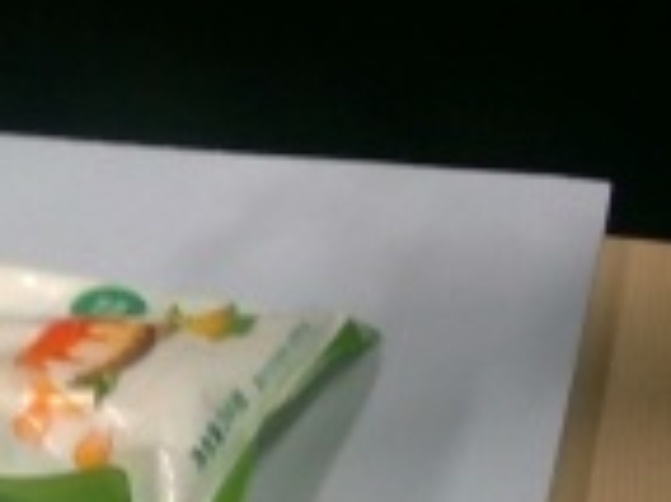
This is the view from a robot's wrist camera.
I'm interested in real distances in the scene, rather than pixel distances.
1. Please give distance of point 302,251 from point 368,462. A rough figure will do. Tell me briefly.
I'd say 143 mm.
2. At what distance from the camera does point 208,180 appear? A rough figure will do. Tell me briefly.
Point 208,180 sits about 484 mm away.
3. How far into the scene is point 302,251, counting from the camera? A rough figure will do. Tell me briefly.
It's 416 mm away.
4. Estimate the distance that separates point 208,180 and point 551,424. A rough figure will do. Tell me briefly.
Best guess: 232 mm.
